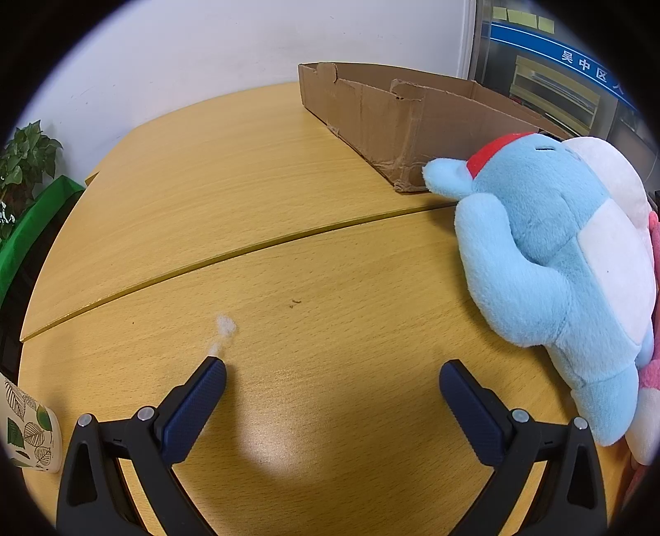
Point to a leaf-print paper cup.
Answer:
[29,432]

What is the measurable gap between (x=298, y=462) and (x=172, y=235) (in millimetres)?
172

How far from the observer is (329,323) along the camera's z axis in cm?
12.9

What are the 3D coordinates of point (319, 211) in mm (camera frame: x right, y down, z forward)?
(-8, -51, 177)

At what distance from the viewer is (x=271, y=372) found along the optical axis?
11.3 centimetres

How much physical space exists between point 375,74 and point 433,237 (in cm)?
33.5

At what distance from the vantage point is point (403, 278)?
0.482ft

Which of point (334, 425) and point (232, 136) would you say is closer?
point (334, 425)

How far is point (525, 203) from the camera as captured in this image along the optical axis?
0.093m

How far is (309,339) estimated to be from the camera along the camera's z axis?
12.3cm

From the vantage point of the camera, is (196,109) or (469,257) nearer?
(469,257)

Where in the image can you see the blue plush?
(553, 264)

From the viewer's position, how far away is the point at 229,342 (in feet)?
0.392

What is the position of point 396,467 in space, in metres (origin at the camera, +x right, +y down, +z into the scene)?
(0.029, 0.083, 0.088)

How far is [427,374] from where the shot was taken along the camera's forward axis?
0.114 m

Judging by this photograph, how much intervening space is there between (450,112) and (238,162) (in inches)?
8.12

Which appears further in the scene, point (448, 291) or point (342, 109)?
point (342, 109)

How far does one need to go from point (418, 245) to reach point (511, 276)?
7.9 cm

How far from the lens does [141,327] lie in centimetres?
11.7

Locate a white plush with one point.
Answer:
(606, 173)
